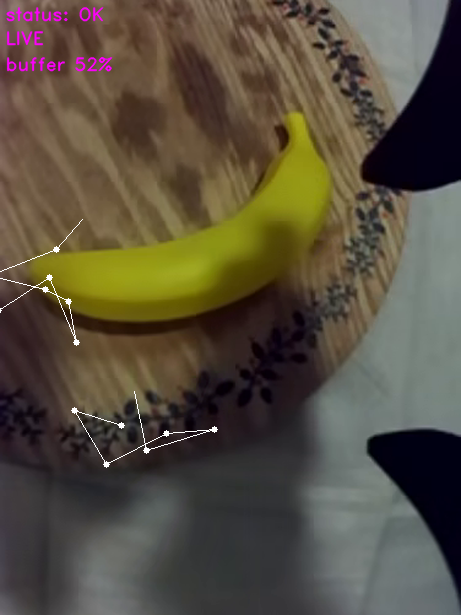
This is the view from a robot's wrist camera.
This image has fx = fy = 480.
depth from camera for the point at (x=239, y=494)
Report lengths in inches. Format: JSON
{"value_in": 8.9}
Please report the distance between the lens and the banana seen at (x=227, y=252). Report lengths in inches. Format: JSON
{"value_in": 8.1}
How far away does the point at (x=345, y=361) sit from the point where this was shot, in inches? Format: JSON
{"value_in": 9.1}
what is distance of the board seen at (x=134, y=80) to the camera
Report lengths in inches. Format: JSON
{"value_in": 8.8}
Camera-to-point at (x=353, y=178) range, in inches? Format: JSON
{"value_in": 9.5}
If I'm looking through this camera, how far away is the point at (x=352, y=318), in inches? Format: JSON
{"value_in": 9.2}
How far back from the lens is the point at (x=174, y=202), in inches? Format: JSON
{"value_in": 8.9}
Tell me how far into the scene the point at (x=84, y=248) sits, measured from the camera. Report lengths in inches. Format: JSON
{"value_in": 8.4}
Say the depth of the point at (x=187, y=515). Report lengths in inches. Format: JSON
{"value_in": 8.6}
